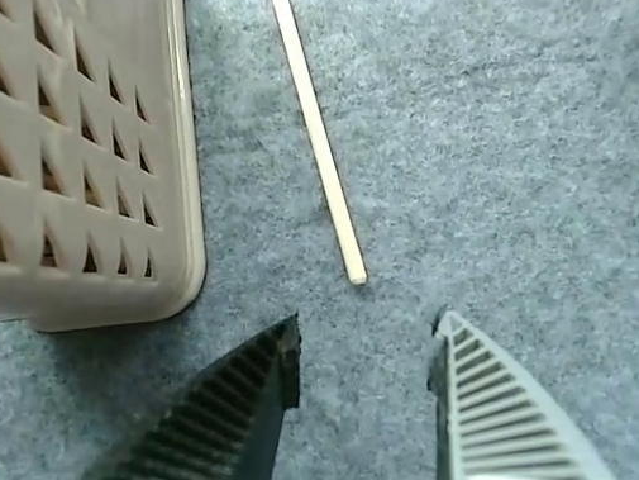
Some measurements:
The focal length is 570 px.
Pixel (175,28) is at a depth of 0.200 metres.
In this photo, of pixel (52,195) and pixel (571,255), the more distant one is pixel (571,255).
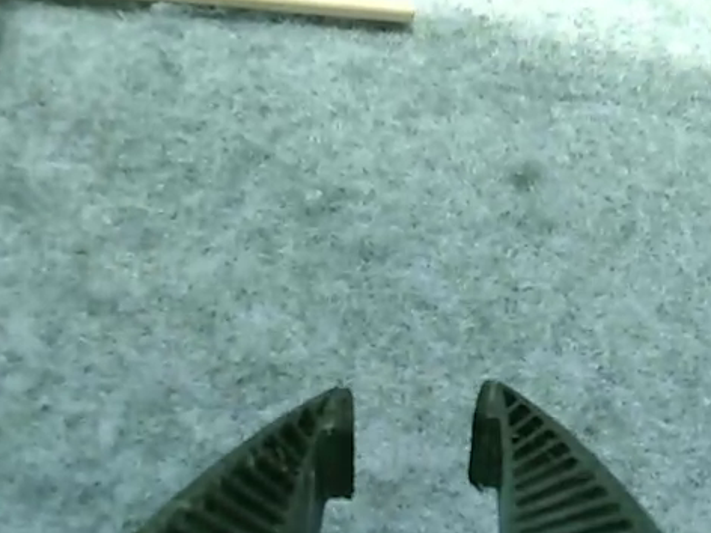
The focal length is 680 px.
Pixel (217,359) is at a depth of 0.161 metres.
